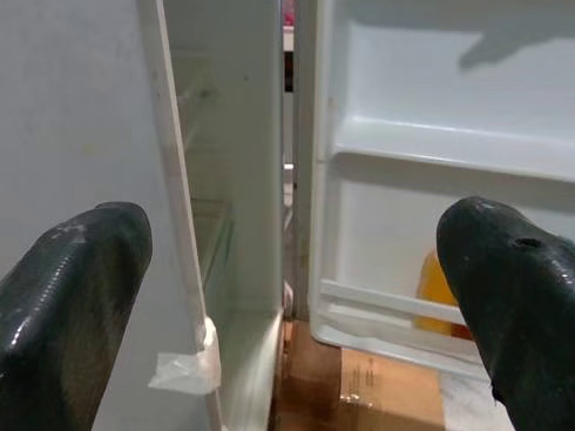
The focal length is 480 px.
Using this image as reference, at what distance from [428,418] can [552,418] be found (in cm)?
98.1

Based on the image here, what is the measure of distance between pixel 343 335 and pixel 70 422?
2.453 feet

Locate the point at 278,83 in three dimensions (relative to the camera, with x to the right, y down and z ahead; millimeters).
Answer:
(-11, -160, 579)

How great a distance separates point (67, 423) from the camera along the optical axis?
0.07 meters

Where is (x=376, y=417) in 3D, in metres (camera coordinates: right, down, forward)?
(0.172, 0.393, 0.951)

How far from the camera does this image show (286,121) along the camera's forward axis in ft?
2.01

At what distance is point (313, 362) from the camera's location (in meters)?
0.83

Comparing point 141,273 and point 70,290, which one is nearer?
point 70,290

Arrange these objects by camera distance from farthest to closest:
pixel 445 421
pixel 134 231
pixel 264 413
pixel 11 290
1. pixel 445 421
2. pixel 264 413
3. pixel 134 231
4. pixel 11 290

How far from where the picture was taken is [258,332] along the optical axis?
2.688ft

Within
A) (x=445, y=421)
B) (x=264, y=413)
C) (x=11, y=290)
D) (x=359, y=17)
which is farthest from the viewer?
(x=445, y=421)

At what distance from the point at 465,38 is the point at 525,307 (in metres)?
0.47

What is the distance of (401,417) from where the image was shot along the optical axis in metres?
0.95

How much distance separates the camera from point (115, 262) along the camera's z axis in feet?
0.27

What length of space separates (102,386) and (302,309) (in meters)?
0.79

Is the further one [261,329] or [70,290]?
[261,329]

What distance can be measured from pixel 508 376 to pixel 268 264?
711mm

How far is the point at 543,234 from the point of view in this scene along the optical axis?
7.8 cm

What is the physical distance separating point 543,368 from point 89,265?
70mm

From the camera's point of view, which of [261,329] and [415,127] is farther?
[261,329]

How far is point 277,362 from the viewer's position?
0.80 m

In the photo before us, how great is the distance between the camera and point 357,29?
1.709ft

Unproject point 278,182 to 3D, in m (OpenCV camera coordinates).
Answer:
(-0.012, -0.046, 0.669)
